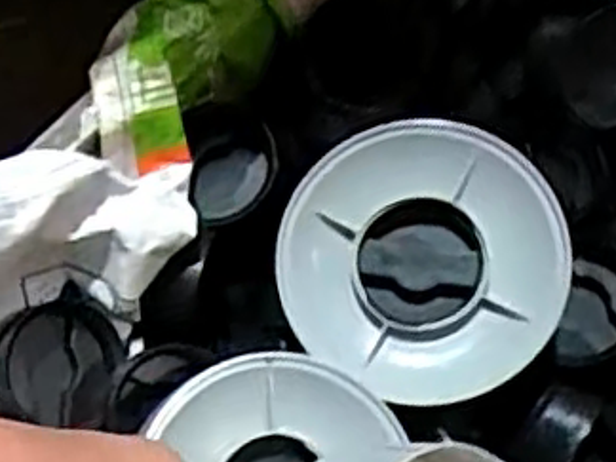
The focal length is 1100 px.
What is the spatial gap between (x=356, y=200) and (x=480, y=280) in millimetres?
81

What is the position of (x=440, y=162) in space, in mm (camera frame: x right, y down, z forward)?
(72, -38, 625)

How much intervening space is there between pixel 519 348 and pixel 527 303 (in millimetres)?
26

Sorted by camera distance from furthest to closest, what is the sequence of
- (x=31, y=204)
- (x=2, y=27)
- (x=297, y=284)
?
(x=2, y=27) > (x=297, y=284) > (x=31, y=204)

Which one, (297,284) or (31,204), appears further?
(297,284)

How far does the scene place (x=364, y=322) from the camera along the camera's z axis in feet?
2.023

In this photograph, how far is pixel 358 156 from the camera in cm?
62.7

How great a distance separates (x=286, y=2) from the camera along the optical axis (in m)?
0.656

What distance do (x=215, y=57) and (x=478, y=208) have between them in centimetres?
17.4

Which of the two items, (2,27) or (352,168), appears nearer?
(352,168)

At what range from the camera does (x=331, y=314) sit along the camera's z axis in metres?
0.611

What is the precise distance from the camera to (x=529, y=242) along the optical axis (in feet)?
2.024

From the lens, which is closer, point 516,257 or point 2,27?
point 516,257

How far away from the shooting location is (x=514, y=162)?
619mm

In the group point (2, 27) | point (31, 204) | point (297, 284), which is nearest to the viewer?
point (31, 204)

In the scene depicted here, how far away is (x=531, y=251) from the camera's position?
2.020 ft

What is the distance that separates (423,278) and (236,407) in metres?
0.134

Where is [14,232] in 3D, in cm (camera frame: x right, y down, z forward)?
(-14.9, 0.1, 54.7)

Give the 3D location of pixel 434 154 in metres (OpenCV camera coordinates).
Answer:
(0.069, -0.042, 0.626)

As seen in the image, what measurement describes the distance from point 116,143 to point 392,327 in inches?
7.28

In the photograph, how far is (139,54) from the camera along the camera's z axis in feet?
1.988

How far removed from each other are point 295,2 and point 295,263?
0.164m

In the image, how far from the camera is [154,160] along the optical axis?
628mm
